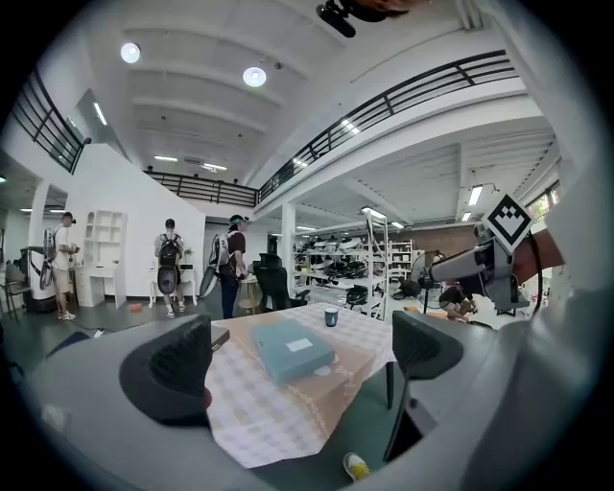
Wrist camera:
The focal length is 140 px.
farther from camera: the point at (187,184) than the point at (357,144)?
yes
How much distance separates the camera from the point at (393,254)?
approx. 6.09m
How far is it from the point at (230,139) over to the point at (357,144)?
approx. 6.15m
